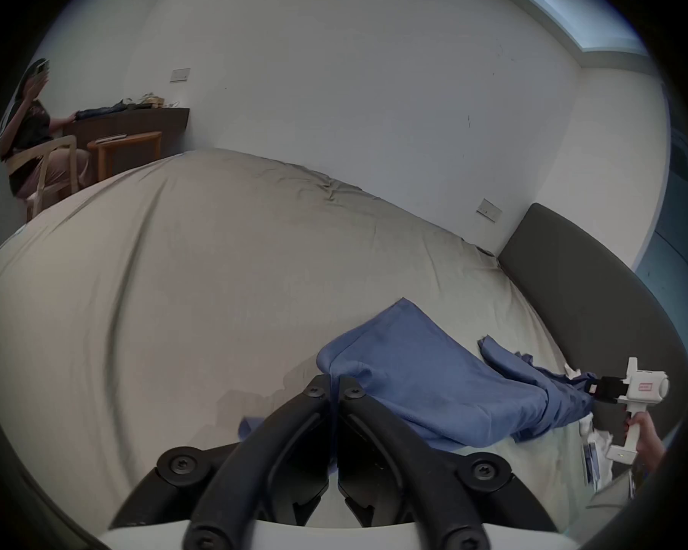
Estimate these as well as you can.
**Question:** Is pixel (457, 142) more than 2000 millimeters from where the picture was taken? Return a boolean.
**Answer:** false

**Question:** Depth reading at pixel (188, 383)? Answer in millimeters.
**Answer:** 176 millimeters

**Question:** Say the depth of pixel (208, 222). Answer in millimeters.
**Answer:** 418 millimeters

**Question:** Identify the one closer to the camera: pixel (163, 218) or pixel (180, 415).
**Answer:** pixel (180, 415)

**Question:** Looking at this photo, what's the depth of pixel (206, 297)? Answer in millimeters.
**Answer:** 274 millimeters

**Question:** distance from pixel (206, 297) to pixel (180, 415)? Answer in millimeters.
**Answer:** 171 millimeters

